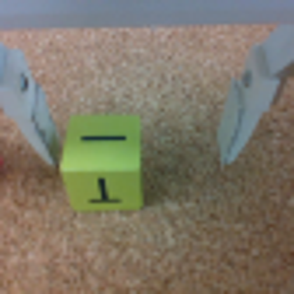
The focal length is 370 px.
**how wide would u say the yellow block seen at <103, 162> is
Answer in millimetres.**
approx. 32 mm

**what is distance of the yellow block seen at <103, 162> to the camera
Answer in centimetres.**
approx. 15.3 cm

